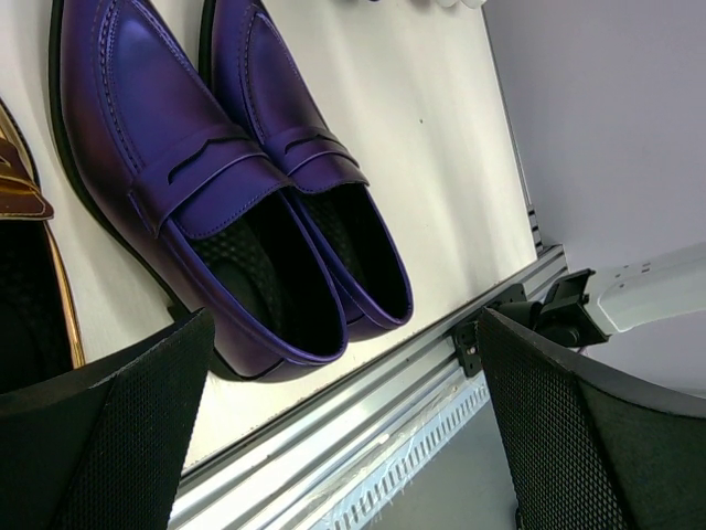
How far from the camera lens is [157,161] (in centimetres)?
25.0

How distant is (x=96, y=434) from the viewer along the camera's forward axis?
0.268ft

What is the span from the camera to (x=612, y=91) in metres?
0.699

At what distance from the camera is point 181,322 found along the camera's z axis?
0.430 ft

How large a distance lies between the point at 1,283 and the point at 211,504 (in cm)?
20.4

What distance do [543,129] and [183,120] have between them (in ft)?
2.319

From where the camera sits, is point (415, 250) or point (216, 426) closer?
point (216, 426)

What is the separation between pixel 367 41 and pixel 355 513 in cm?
50.0

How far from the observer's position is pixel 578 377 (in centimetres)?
8.9

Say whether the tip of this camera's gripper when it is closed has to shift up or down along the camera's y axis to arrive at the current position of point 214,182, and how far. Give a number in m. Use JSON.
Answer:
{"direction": "up", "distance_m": 0.067}

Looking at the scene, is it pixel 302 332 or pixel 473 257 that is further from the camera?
pixel 473 257

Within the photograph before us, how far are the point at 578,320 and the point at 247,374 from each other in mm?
380

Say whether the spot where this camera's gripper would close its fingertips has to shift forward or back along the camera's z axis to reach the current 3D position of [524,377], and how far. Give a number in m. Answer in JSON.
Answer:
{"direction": "back", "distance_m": 0.038}

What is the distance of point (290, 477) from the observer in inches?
14.19

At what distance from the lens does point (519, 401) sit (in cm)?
11.5

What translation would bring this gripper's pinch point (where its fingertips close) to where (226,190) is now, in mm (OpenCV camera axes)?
(-71, -63, 102)

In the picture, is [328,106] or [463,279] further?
[463,279]

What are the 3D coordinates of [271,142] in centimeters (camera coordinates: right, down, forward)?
(-5.8, -8.8, 30.5)

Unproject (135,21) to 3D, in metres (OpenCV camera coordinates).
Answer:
(-0.133, -0.149, 0.260)

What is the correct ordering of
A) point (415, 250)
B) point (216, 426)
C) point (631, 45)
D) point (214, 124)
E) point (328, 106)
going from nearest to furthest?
point (214, 124)
point (216, 426)
point (328, 106)
point (415, 250)
point (631, 45)

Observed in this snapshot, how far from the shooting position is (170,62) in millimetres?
271

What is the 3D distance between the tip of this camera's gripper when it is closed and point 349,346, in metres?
0.279

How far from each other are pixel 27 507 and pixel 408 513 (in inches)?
17.93

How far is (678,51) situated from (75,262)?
0.812 m

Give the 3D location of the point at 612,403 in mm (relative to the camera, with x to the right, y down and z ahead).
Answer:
(45, 24, 75)

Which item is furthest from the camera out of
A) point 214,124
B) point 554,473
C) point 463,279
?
point 463,279

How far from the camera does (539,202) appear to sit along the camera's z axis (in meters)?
0.828
